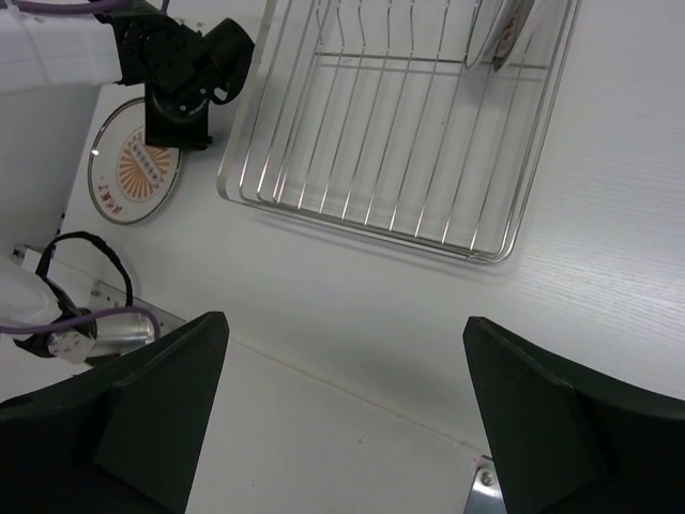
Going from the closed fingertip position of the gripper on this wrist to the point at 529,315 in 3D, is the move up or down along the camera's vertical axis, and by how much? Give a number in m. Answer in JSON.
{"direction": "down", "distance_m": 0.031}

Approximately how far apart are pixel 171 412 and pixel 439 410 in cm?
38.3

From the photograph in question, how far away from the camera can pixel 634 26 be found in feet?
1.327

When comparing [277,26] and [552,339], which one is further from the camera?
[277,26]

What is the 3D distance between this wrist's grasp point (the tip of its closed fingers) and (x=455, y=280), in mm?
320

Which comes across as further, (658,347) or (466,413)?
(466,413)

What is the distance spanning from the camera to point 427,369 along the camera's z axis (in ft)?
1.473

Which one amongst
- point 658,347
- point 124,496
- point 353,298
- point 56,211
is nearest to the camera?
point 124,496

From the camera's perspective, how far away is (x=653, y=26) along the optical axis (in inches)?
15.68

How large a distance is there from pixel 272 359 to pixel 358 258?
166 mm

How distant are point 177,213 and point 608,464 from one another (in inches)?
24.86

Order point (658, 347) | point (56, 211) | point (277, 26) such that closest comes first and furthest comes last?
1. point (658, 347)
2. point (277, 26)
3. point (56, 211)

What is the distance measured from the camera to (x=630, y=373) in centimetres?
37.7

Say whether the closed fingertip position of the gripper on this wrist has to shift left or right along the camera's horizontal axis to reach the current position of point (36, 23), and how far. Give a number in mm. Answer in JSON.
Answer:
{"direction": "left", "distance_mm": 234}

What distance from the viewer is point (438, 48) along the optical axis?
0.477 metres

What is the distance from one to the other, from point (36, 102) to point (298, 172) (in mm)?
535

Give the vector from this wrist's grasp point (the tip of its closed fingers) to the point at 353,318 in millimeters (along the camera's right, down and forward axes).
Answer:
(7, 44, 339)

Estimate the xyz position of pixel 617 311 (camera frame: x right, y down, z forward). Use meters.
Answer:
(0.246, 0.045, 0.385)

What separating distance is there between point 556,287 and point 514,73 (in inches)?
9.05

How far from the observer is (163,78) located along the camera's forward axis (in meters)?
0.409

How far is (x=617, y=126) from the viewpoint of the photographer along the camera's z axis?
1.315 ft

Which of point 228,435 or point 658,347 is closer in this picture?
point 658,347

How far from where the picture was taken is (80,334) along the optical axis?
499 millimetres

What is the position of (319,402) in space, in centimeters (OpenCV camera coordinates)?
(-3.6, 16.3, 48.9)

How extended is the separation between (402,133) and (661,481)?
46.6 centimetres

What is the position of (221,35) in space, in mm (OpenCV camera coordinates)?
(-135, -236, 434)

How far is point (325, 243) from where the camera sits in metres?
0.513
